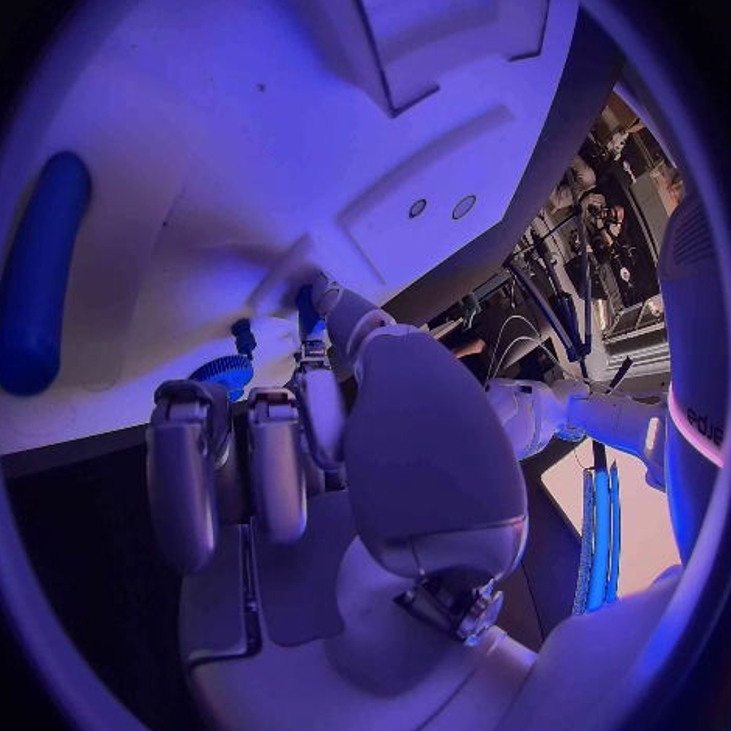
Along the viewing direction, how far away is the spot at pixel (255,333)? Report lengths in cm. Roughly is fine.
The camera is 15 cm from the spot at pixel (255,333).

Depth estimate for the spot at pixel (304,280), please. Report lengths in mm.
The camera is 117 mm from the spot at pixel (304,280).

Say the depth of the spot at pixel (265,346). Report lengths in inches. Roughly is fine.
Close to 7 in.

